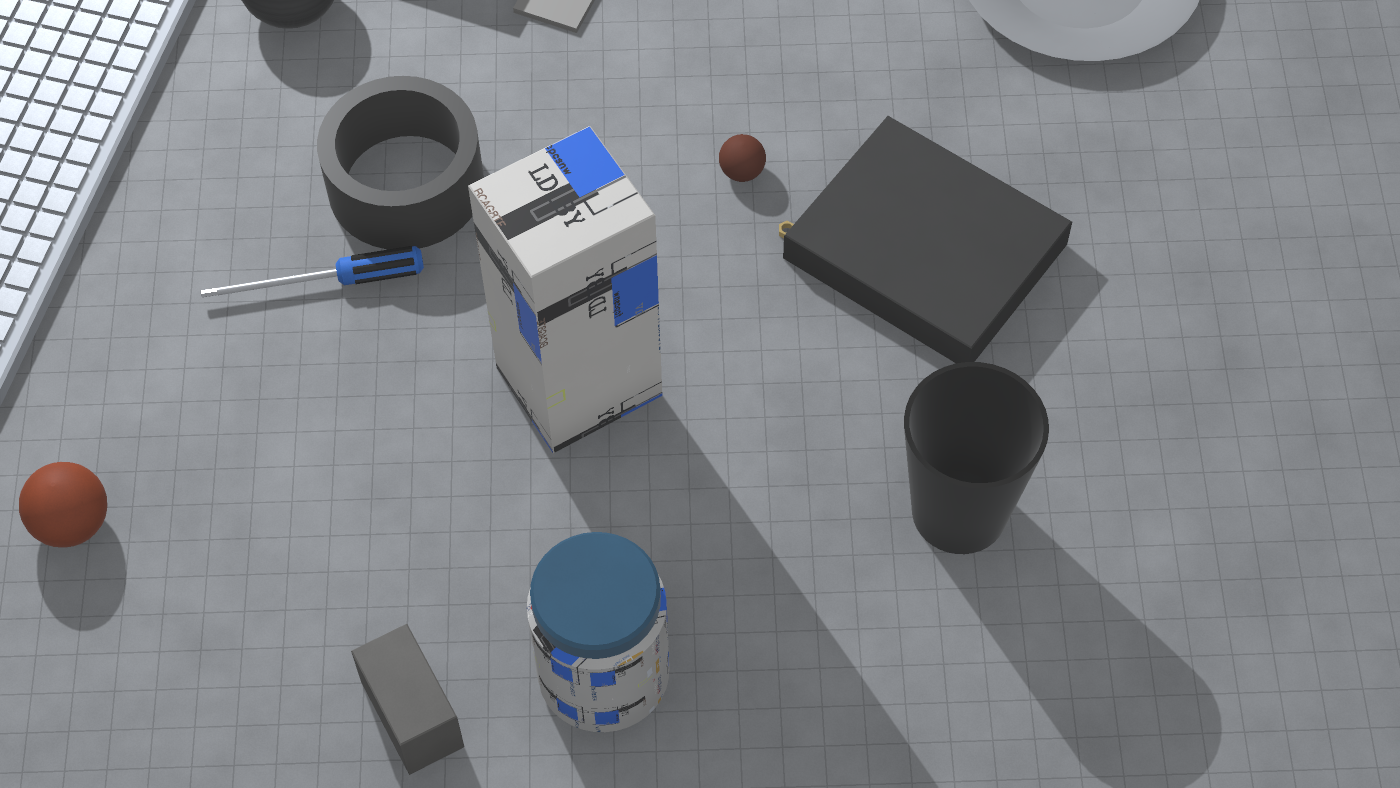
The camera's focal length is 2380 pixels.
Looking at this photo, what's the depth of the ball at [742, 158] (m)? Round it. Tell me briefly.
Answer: Depth: 1.5 m.
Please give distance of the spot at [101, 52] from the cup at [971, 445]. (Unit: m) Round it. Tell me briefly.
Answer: approx 0.6 m
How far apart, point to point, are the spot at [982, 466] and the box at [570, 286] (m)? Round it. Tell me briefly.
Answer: approx 0.3 m
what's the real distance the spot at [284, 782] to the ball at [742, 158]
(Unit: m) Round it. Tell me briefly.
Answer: ~0.5 m
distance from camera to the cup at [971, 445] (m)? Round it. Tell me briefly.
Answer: I'd estimate 1.4 m.
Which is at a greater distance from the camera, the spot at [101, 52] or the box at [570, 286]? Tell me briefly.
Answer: It's the spot at [101, 52].
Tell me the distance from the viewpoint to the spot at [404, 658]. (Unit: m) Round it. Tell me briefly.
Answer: Looks like 1.3 m.
